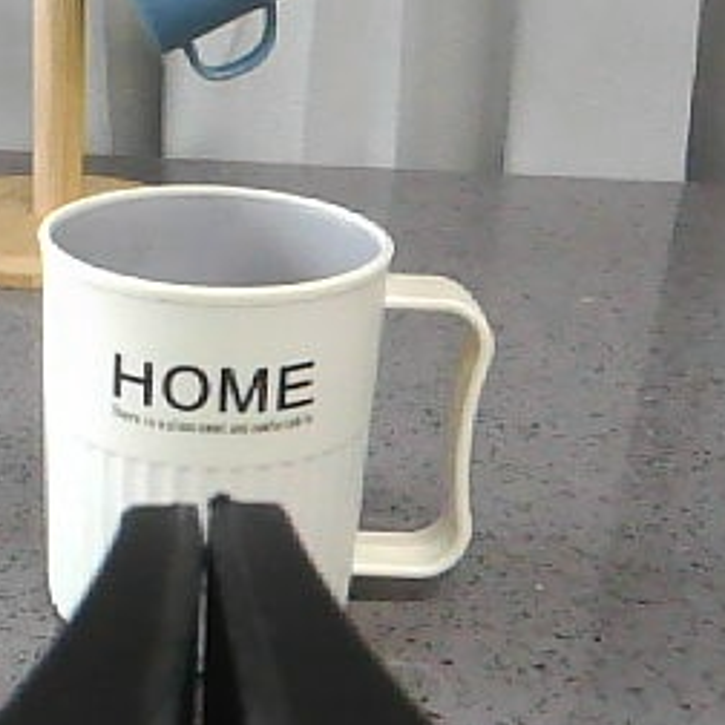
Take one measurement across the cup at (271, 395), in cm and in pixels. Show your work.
Physical span ≈ 10.3 cm
Opposite edges: (43, 402), (480, 390)
Span in pixels = √((480 - 43)² + (402 - 390)²) = 437 px
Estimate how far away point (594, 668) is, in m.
0.336
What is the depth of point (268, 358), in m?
0.298
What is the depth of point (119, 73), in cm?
76.2
